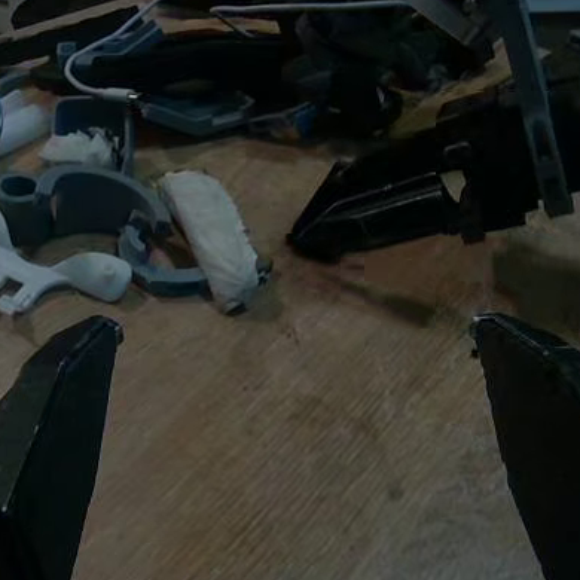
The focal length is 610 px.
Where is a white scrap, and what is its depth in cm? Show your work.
Location: (197, 198)
Opposite edges: (192, 247), (241, 222)
Size in pixels = sqrt((241 - 192)^2 + (247 - 222)^2) = 55 px
Actual size ≈ 2.7 cm
Distance from the camera = focal length * actual size / size in pixels = 610 * 2.7 / 55 = 29.9 cm
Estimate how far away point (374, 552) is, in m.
0.194
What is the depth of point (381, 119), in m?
0.400
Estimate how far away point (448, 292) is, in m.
0.290
